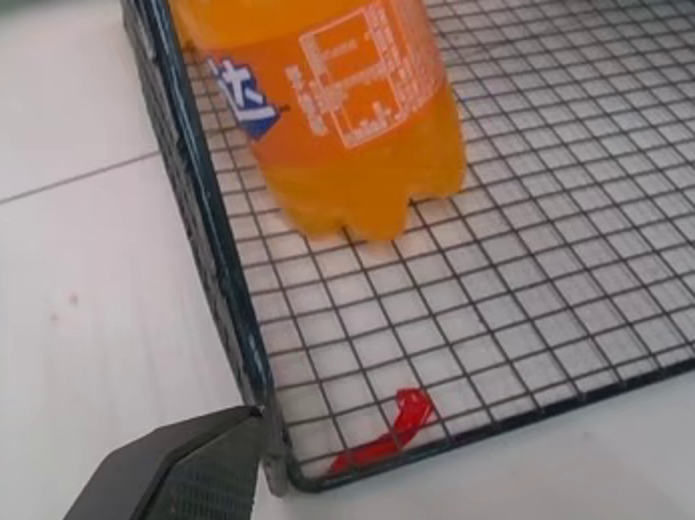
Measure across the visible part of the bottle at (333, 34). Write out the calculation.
Actual size ≈ 5.8 cm
Opposite edges: (210, 72), (423, 8)
Size in pixels = sqrt((423 - 210)^2 + (72 - 8)^2) = 222 px
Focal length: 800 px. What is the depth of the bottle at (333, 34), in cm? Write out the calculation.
Depth = focal length * actual size / size in pixels = 800 * 5.8 / 222 = 20.9 cm
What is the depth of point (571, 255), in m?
0.251
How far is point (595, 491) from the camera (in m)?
0.195
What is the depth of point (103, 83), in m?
0.301
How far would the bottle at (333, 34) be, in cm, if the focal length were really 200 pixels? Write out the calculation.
Depth = focal length * actual size / size in pixels = 200 * 5.8 / 222 = 5.2 cm
